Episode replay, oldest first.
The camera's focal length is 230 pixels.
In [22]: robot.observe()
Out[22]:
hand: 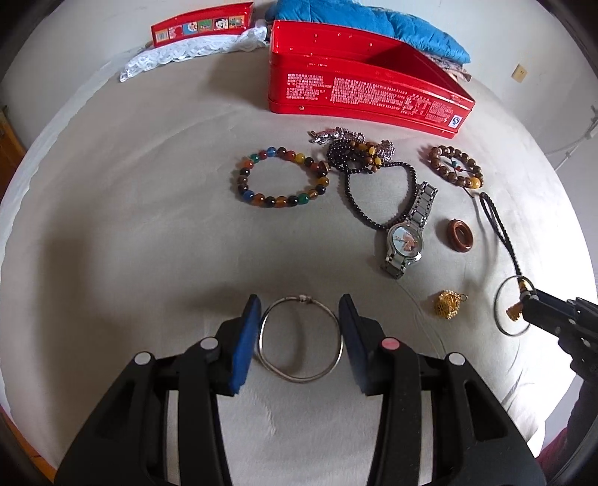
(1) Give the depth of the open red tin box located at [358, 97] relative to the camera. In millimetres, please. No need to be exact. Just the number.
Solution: 193
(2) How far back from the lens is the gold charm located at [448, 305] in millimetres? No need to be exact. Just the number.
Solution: 133
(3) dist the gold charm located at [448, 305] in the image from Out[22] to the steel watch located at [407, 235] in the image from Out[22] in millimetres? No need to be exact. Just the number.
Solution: 60
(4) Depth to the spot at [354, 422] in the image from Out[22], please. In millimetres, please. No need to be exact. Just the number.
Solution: 104
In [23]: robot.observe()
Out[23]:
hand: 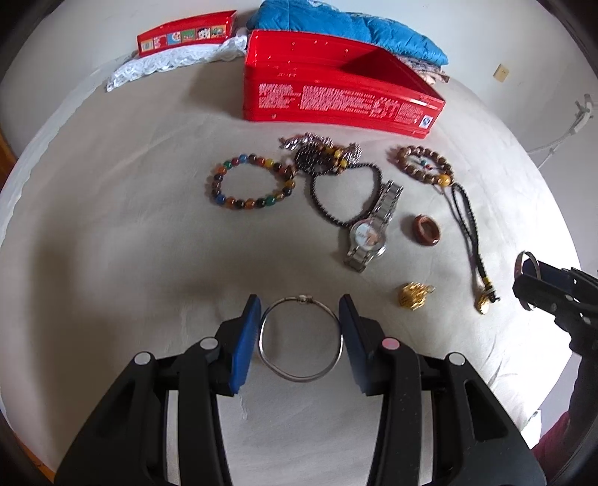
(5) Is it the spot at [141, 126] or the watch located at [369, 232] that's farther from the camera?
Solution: spot at [141, 126]
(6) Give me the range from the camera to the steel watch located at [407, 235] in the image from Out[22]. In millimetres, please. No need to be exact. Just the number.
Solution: 155
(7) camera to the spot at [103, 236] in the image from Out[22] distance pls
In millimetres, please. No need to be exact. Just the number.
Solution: 135
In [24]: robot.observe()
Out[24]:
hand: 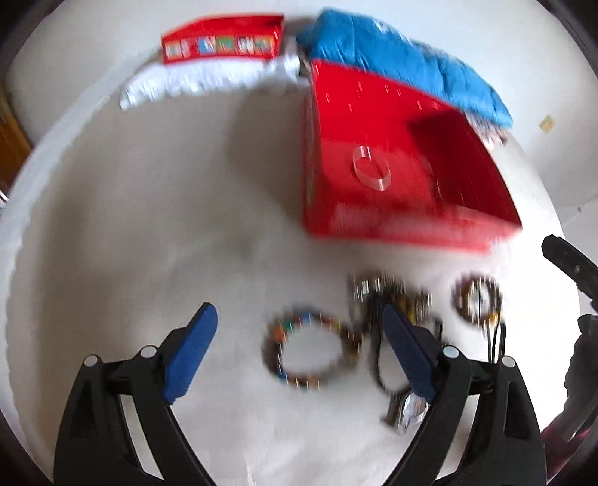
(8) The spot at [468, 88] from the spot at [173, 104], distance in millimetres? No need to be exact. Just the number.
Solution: 516
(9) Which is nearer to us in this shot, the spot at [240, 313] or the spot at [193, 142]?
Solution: spot at [240, 313]
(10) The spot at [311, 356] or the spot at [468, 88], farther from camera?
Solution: spot at [468, 88]
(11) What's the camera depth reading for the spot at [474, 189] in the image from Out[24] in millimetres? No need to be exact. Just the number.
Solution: 249
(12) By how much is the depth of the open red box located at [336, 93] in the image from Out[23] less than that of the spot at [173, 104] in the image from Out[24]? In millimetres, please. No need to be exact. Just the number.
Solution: 50
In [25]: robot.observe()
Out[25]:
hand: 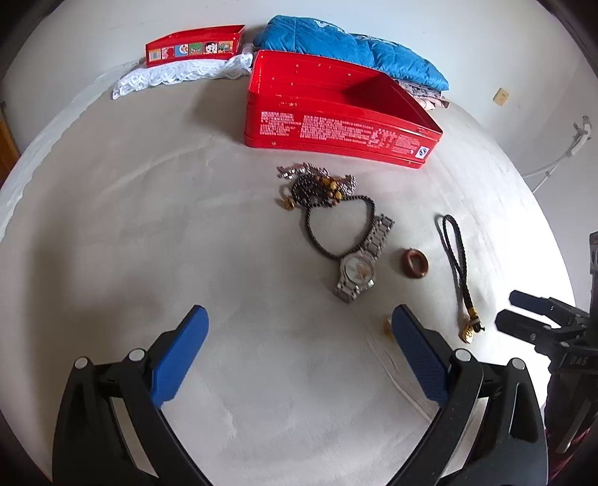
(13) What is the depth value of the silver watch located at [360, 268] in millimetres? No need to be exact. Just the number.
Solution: 181
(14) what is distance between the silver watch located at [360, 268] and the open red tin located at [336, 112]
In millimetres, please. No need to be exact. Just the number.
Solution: 159
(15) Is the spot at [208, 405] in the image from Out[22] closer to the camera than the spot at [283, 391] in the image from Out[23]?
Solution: yes
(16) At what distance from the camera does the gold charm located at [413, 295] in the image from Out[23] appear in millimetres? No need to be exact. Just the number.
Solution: 152
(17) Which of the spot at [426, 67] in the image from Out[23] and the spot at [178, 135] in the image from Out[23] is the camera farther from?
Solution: spot at [426, 67] in the image from Out[23]
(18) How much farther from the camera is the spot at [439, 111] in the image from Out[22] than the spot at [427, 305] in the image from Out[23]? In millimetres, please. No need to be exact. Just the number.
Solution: 43
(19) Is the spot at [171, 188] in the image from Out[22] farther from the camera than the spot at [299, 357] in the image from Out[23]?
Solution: yes
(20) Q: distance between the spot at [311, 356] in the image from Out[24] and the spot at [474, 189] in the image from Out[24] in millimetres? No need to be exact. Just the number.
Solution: 303
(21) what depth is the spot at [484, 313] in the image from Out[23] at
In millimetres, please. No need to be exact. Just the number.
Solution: 158
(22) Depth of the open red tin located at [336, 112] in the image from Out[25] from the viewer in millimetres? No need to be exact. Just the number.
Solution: 208
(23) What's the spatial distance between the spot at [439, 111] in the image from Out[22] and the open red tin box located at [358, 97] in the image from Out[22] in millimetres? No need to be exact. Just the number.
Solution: 104
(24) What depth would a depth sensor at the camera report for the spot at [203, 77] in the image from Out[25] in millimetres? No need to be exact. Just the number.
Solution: 330
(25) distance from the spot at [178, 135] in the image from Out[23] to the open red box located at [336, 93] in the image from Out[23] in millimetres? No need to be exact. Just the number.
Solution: 175
